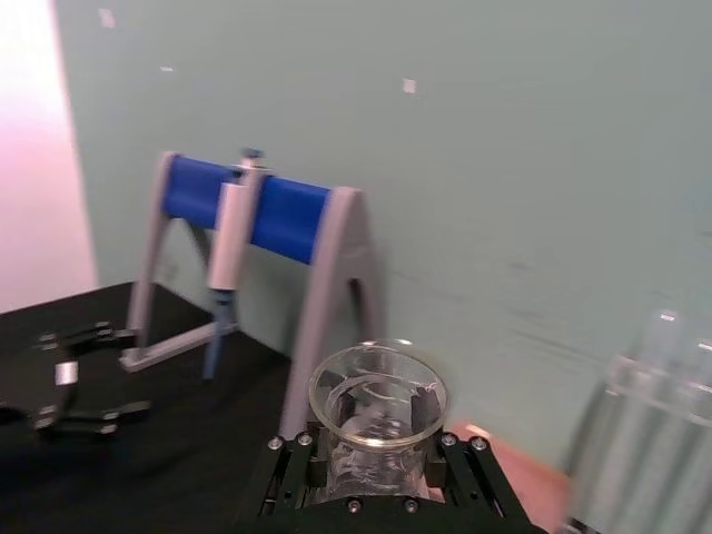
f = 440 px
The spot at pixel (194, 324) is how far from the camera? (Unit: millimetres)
688

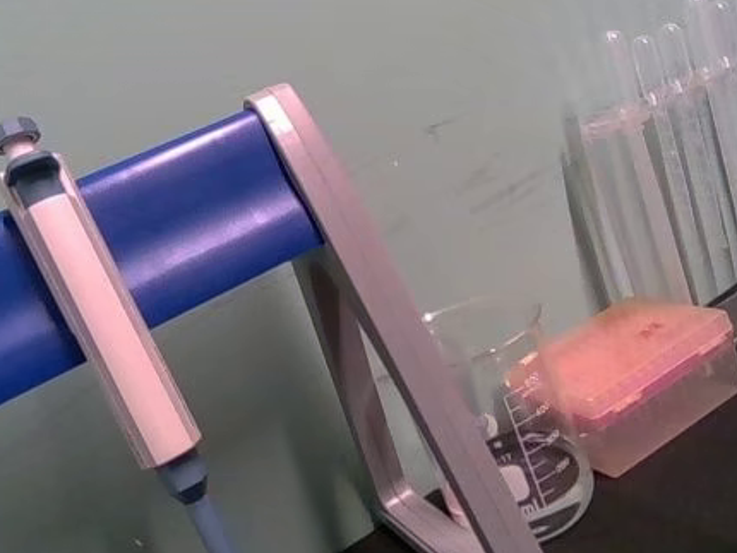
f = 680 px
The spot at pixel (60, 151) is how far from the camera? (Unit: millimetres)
429

